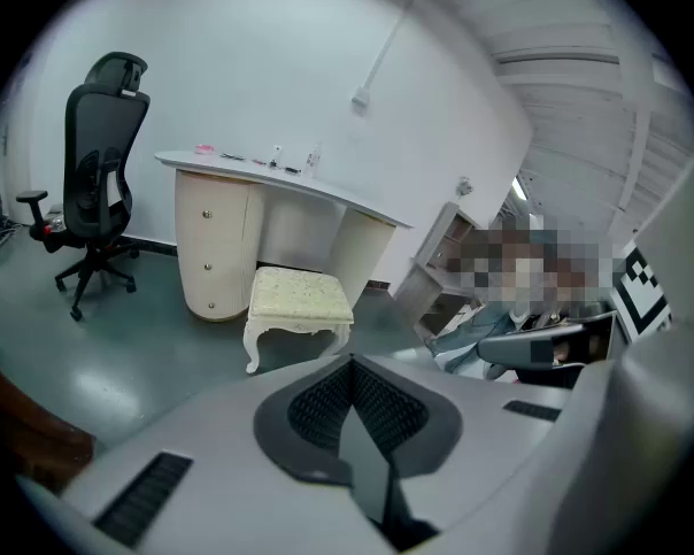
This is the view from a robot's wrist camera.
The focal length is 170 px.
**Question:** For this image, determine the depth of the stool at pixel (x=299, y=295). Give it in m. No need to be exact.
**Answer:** It's roughly 0.58 metres from the lens.

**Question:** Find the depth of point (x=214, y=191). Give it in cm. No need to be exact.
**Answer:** I'd estimate 44 centimetres.

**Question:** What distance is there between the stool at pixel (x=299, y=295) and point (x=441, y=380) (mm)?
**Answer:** approx 547 millimetres

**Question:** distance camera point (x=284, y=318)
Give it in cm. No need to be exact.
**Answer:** Its depth is about 52 centimetres.

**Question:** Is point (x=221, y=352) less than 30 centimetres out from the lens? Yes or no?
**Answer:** no

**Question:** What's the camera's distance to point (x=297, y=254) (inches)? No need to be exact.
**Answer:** Roughly 49 inches from the viewpoint.

